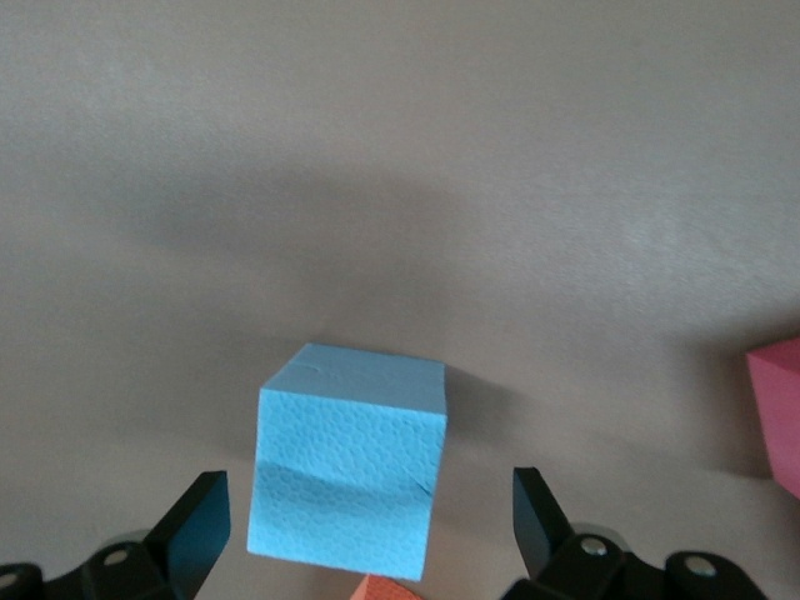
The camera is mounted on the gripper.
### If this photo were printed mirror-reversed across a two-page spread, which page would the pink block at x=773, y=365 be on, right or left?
left

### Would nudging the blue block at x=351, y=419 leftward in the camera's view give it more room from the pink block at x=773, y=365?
yes

